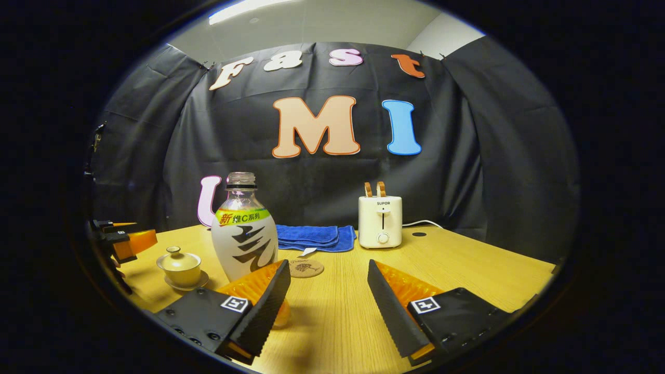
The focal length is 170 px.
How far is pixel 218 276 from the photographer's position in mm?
225

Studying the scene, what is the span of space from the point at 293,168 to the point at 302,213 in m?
0.21

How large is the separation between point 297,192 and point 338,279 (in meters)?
0.45

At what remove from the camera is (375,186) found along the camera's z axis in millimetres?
633

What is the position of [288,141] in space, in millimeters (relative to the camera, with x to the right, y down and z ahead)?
(-184, -229, 628)

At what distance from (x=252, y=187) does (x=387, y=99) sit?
0.70 metres

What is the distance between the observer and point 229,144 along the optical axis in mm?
638

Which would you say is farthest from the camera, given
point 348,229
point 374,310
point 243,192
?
point 348,229

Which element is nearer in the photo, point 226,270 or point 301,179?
point 226,270

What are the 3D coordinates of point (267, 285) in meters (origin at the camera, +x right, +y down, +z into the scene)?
(-0.047, 0.077, 0.094)

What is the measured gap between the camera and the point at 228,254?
0.364ft

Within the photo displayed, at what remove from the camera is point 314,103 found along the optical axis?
1.995 ft

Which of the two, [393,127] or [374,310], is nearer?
[374,310]

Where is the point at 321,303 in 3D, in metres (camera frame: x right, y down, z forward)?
(-0.017, 0.193, 0.196)

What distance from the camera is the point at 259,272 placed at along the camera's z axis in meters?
0.11

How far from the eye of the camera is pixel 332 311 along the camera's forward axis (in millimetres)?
176

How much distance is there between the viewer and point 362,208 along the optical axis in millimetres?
437

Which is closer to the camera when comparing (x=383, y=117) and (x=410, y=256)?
(x=410, y=256)

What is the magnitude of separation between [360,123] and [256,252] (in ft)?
2.08

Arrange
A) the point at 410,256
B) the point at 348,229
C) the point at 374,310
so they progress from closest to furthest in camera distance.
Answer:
1. the point at 374,310
2. the point at 410,256
3. the point at 348,229

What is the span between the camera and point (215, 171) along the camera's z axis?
0.64m

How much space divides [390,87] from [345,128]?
0.34m

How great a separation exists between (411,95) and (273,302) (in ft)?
2.85
